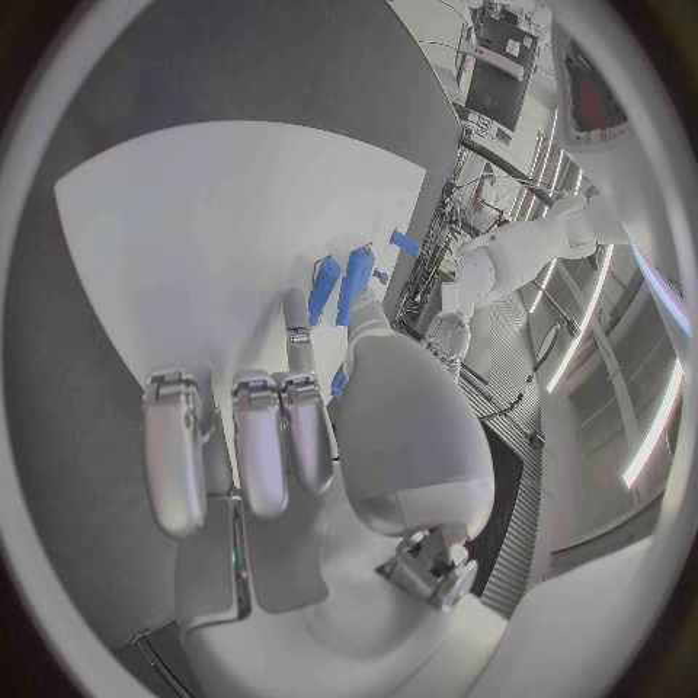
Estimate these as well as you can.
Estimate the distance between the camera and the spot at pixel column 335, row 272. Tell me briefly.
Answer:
Maybe 131 millimetres.
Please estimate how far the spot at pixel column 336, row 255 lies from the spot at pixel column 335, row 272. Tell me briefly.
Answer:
approx 41 millimetres
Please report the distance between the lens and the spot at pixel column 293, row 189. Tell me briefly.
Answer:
About 95 millimetres.
